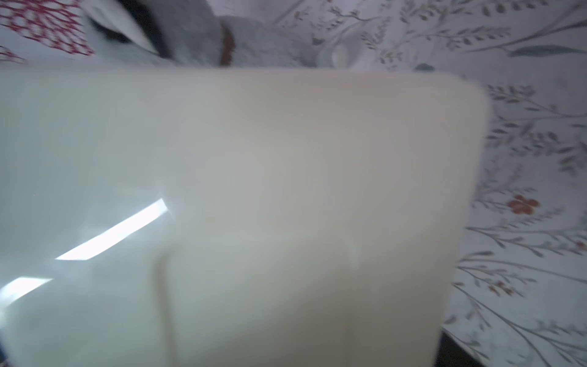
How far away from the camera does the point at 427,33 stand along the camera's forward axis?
0.207 metres

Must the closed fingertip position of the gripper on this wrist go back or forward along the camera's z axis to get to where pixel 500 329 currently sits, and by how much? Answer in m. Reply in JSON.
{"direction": "forward", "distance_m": 0.053}

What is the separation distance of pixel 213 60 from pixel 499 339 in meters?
0.312

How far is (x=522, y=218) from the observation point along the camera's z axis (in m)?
0.149

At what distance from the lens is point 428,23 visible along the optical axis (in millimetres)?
209

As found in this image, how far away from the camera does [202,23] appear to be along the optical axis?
0.592ft

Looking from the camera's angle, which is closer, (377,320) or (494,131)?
(377,320)

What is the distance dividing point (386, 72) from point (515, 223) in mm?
171

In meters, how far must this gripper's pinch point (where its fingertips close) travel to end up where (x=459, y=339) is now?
0.161

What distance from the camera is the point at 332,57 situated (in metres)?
0.220

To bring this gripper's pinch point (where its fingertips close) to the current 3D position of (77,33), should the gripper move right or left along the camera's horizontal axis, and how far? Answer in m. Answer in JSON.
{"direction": "left", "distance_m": 0.449}

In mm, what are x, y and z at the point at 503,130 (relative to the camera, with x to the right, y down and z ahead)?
(169, -36, 163)

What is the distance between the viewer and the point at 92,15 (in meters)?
0.148

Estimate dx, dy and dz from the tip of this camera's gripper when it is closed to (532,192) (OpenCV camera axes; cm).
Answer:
(17.4, -4.2, 5.3)

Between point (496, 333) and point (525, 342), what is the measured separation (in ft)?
0.046

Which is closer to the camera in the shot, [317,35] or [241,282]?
[241,282]

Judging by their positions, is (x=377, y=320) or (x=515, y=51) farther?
(x=515, y=51)

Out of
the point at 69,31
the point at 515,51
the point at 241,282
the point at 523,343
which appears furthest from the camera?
the point at 69,31

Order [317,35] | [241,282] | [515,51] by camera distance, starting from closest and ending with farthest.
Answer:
1. [241,282]
2. [515,51]
3. [317,35]

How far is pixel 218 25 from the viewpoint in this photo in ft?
0.650

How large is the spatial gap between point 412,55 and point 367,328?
9.56 inches

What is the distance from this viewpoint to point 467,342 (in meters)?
0.157

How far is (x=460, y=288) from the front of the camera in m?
0.164

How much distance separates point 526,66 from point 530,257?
0.446ft

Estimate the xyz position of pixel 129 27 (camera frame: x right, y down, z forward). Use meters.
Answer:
(-0.119, -0.104, 0.150)

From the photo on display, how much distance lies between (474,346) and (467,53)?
0.741 feet

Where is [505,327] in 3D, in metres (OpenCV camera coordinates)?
(0.154, 0.099, 0.147)
